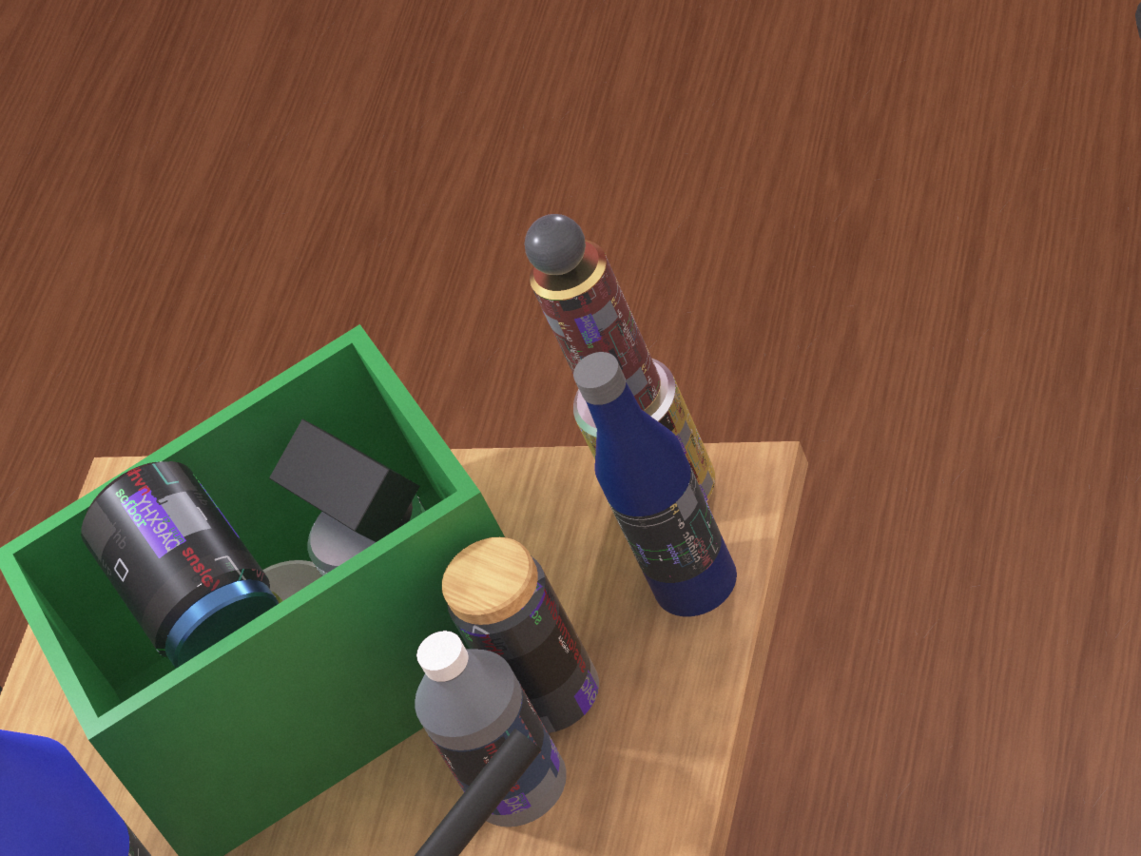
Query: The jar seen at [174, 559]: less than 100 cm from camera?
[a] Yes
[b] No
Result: b
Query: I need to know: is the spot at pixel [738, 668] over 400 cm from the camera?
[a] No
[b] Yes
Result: a
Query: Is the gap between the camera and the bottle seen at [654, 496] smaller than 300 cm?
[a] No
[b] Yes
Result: b
